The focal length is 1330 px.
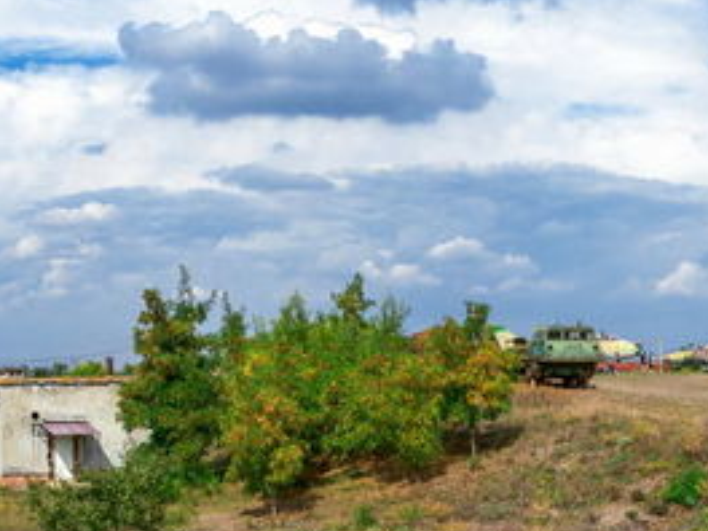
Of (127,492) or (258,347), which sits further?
(258,347)

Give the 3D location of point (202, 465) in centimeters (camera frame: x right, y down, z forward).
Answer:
(-567, 750, 5013)

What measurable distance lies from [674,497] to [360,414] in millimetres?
13751

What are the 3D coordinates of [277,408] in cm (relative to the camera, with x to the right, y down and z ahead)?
(-249, 471, 4374)

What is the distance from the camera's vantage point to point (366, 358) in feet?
151

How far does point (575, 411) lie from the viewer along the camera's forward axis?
152ft

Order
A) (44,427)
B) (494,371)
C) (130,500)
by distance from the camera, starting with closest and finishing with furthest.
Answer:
1. (130,500)
2. (494,371)
3. (44,427)

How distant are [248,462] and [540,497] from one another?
10.5 metres

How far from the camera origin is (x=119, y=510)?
3262cm

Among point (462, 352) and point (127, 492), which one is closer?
point (127, 492)

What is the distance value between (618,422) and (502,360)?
429 cm

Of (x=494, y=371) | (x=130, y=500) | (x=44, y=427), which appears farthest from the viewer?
(x=44, y=427)

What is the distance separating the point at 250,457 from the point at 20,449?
14009mm

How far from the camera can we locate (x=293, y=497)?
148ft

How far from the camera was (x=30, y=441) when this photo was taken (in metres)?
52.9

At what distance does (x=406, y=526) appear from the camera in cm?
3745

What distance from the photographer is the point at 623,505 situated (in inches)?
1359

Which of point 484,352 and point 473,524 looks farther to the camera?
point 484,352

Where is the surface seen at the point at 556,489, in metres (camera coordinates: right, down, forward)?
(5.77, 6.38, 37.86)

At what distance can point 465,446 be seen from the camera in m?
46.7

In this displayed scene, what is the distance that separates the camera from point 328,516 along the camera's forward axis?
41281 mm

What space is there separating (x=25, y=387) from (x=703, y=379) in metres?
31.8

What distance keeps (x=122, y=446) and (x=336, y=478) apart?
10366 millimetres
